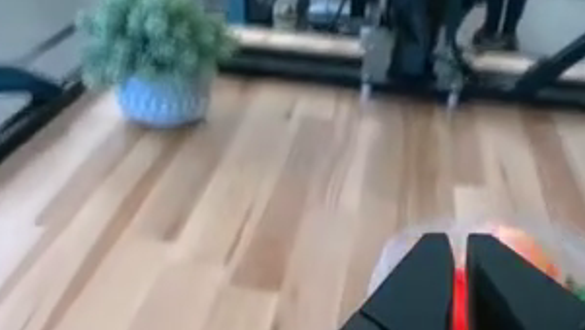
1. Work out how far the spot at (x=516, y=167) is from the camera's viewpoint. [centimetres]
63.1
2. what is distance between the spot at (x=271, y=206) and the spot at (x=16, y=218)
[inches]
7.8
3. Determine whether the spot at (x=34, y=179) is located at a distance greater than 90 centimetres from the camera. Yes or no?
no
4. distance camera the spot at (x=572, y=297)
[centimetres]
7.5
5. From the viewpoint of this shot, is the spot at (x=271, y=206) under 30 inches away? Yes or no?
yes
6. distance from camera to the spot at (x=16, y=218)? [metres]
0.547
